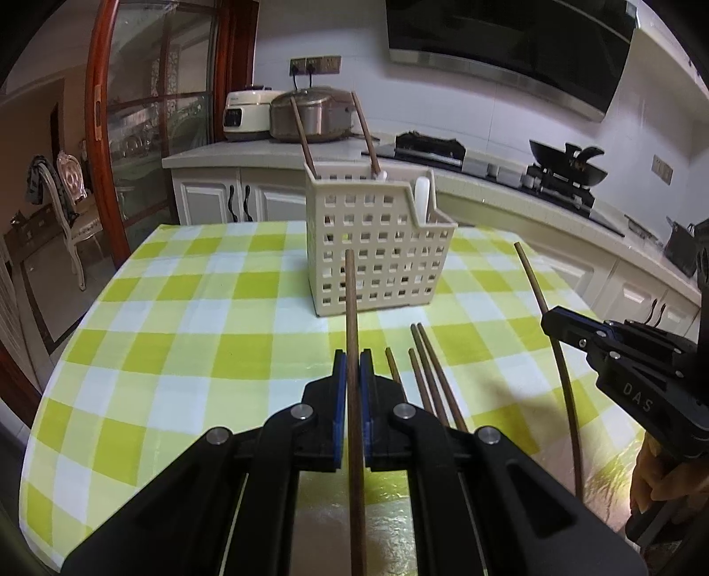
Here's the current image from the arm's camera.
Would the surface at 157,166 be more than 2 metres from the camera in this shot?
No.

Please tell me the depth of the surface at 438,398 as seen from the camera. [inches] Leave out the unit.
8.6

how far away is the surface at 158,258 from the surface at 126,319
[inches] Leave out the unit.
5.9

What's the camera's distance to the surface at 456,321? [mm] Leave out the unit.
308

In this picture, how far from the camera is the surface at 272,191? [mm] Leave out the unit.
739

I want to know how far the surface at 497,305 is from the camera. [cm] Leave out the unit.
33.8

